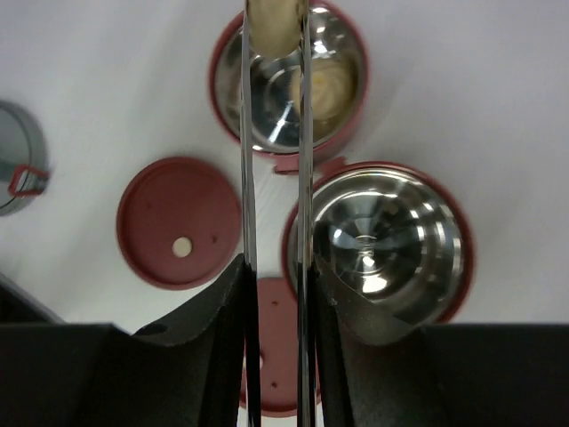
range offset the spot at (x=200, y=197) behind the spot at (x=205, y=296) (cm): 27.6
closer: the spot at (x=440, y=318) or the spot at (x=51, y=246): spot at (x=440, y=318)
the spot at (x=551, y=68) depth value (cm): 31.9
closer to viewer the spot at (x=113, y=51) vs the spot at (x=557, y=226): spot at (x=557, y=226)
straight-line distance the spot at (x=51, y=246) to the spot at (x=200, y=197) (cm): 20.5
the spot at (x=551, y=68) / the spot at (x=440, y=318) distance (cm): 25.9
